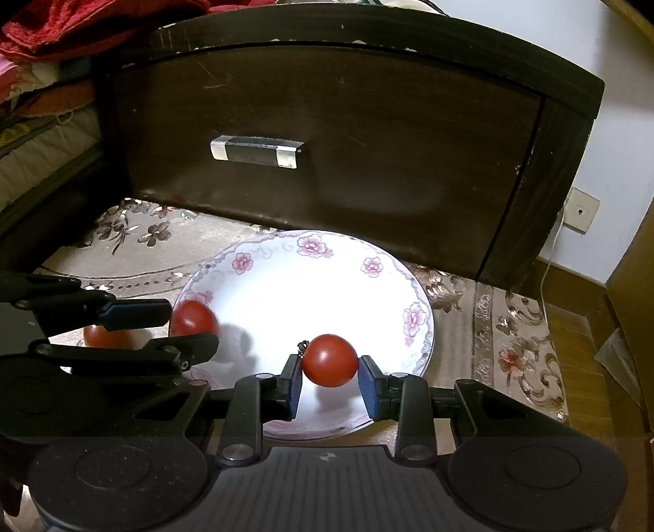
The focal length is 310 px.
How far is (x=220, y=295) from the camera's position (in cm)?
22.9

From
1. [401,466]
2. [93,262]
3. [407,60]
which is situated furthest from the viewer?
[93,262]

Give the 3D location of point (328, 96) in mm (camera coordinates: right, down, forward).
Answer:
(1, -135, 216)

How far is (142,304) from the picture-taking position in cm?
15.9

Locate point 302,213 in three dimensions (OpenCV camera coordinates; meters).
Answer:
(-0.024, -0.051, 0.294)

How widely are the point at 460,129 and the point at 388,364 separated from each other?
177mm

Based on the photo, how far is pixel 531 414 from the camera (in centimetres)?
5.8

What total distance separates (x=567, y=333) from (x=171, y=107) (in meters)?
0.880

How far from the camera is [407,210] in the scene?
0.835ft

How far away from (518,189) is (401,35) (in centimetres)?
14.6

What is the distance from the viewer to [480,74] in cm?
16.5

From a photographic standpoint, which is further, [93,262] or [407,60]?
[93,262]

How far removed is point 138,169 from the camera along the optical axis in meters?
0.331

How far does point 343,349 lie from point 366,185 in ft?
0.530

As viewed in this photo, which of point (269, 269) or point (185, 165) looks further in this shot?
point (185, 165)

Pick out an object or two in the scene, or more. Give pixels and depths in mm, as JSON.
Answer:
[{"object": "red cherry tomato", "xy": [193, 318], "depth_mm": 173}, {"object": "wall socket", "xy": [579, 210], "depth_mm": 496}]

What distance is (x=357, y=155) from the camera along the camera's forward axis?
0.240 metres

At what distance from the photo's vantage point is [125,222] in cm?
32.6
